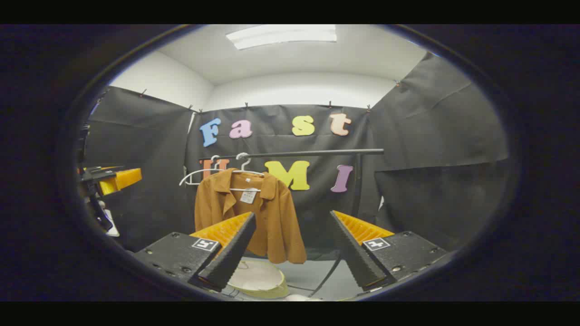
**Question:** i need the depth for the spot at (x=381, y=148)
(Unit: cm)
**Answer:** Approximately 98.9 cm

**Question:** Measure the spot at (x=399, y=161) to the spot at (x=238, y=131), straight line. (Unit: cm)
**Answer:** Approximately 132.0 cm

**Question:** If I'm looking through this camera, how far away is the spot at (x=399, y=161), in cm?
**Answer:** Approximately 76.7 cm

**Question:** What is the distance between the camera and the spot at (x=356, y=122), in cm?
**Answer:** Approximately 126.2 cm

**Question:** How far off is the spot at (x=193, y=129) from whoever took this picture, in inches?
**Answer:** Approximately 47.9 in

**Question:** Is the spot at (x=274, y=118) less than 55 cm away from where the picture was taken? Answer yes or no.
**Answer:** No

